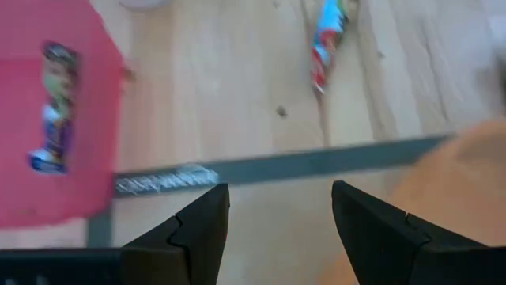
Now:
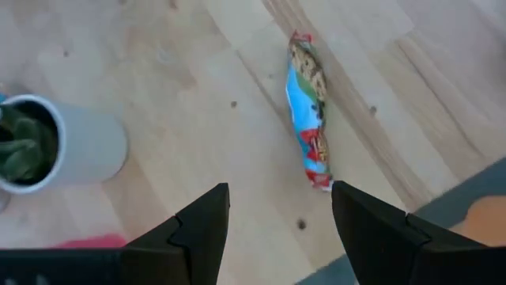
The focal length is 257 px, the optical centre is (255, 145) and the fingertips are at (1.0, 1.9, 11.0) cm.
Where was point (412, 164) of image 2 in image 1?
[392, 105]
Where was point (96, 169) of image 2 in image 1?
out of view
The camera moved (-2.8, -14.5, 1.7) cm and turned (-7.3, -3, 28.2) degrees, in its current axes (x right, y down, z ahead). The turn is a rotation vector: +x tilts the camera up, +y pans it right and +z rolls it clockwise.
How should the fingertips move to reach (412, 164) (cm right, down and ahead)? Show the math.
Same point in image 1: (392, 105)
Lens distortion: small
Without the rotation = (392, 105) rotated by (7.3, 3, -28.2) degrees = (370, 1)
Disparity in y = 1 − 164 = -163 px
Pixels from centre = 1 − 145 = -144 px
Depth = (focal length × move down − pixels from centre × move ahead) / disparity = (257 × (-14.5) − (-144) × 1.7) / (-163) = (-3726.5 − (-244.8)) / (-163) = -3481.7 / (-163) = 21.4 cm
Right of the camera ≈ 13.3 cm
Down from the camera ≈ 1.6 cm
From the fingertips = (right, down, depth) − fingertips = (13.3, 1.6, 21.4) − (1.0, 1.9, 11.0) = (12.3, -0.3, 10.4) cm
Between the fingers? no
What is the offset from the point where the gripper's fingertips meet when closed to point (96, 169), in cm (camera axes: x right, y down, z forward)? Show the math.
Same point in image 1: out of view, so can't triangulate
Estimated depth ≈ 22.5 cm
Right of the camera ≈ -14.1 cm
Down from the camera ≈ 2.2 cm
From the fingertips = (right, down, depth) − fingertips = (-14.1, 2.2, 22.5) − (1.0, 1.9, 11.0) = (-15.1, 0.3, 11.5) cm
Between the fingers? no
